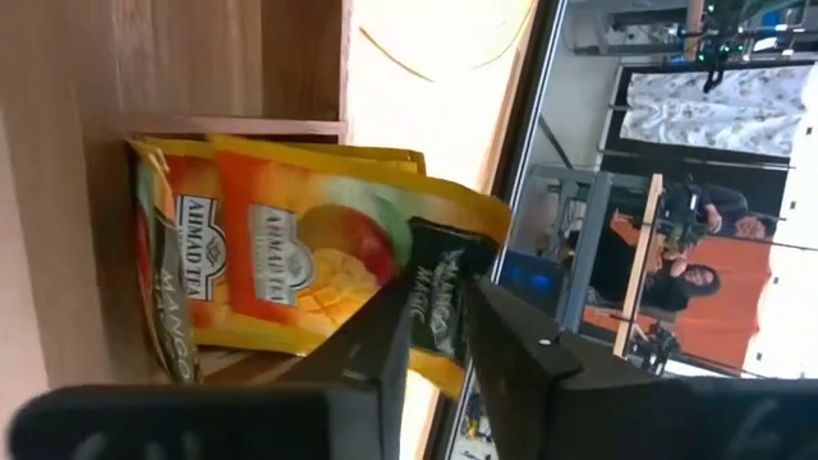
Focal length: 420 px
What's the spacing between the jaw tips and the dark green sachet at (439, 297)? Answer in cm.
0.8 cm.
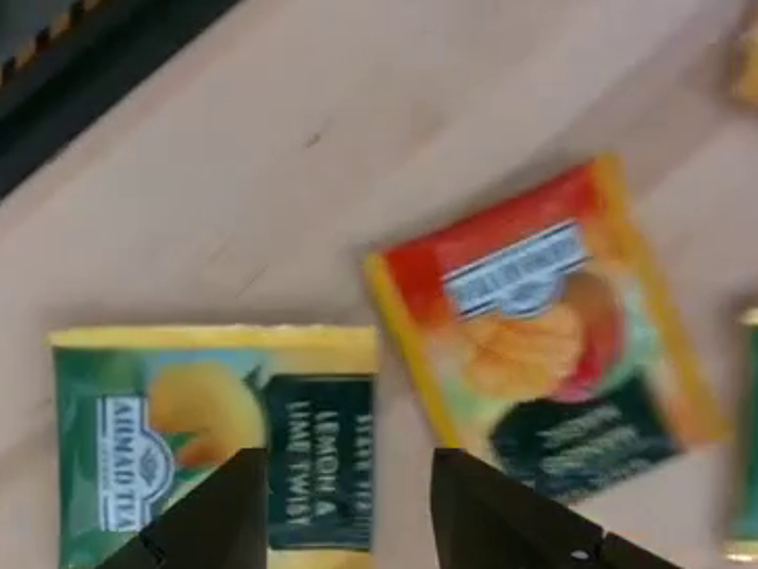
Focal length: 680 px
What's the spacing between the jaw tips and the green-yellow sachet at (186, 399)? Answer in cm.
6.2 cm.
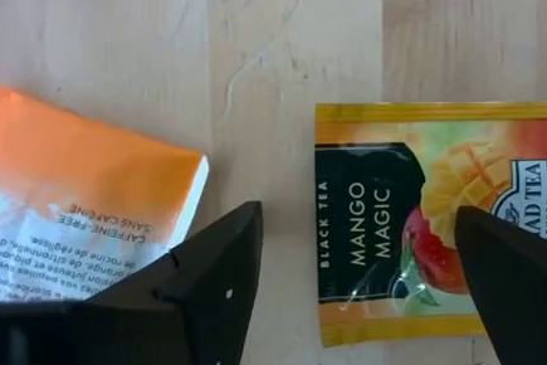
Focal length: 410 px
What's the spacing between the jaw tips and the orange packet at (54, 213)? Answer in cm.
7.9 cm.
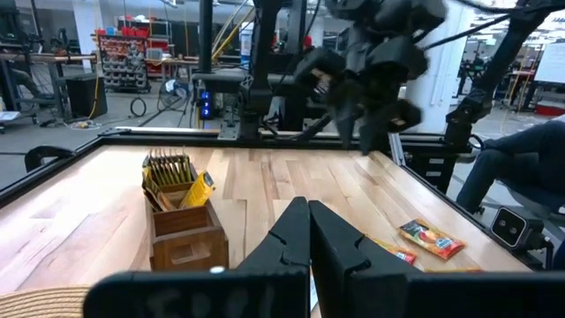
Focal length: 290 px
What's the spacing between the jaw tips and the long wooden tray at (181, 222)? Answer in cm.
30.8 cm.
